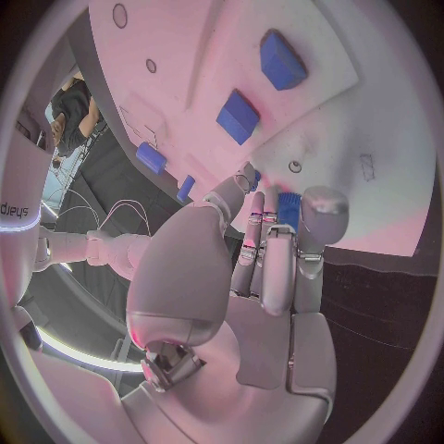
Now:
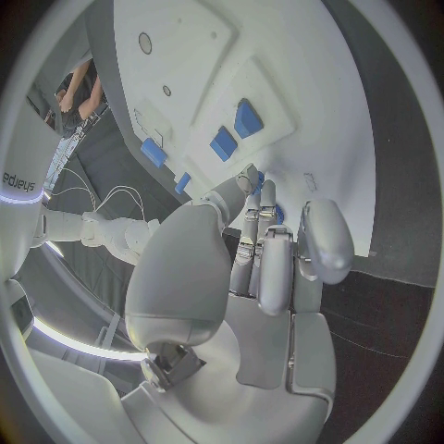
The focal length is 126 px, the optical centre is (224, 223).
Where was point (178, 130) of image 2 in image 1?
[172, 121]
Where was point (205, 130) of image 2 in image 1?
[208, 108]
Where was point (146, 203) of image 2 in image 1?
[152, 215]
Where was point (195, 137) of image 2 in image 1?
[195, 123]
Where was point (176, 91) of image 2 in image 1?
[162, 59]
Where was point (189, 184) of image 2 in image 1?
[193, 188]
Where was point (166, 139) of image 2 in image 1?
[162, 137]
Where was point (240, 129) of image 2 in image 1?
[273, 69]
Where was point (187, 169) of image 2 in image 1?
[190, 171]
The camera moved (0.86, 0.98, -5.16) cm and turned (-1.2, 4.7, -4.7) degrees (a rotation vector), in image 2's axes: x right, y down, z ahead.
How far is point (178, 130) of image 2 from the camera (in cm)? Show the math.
Match in image 1: (172, 121)
Lens distortion: too large to triangulate
Depth by eye: about 16.8 cm
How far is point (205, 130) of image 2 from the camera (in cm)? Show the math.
Match in image 1: (208, 108)
Lens distortion: too large to triangulate
Depth by eye: about 13.8 cm
